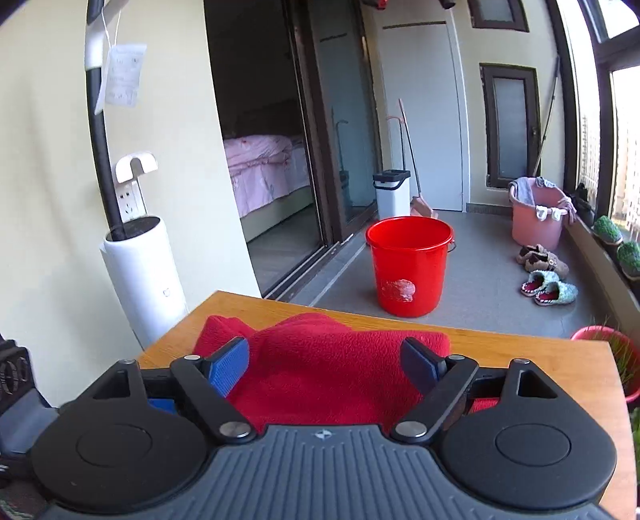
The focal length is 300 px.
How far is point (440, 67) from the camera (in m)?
1.661
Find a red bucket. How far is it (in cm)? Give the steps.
Pixel: (403, 295)
Edge pixels: (374, 271), (446, 261)
Size in the image = √((446 - 374)² + (271 - 261)²) = 73 px
Real size ≈ 28.1 cm
Distance from the camera = focal length × real size / size in the image = 300 × 28.1 / 73 = 115.5 cm
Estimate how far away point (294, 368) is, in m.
0.208
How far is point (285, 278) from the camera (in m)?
1.488
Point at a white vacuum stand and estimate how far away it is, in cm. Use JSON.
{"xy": [141, 266], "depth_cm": 38.2}
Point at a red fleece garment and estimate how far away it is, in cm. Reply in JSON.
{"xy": [314, 371], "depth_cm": 20.1}
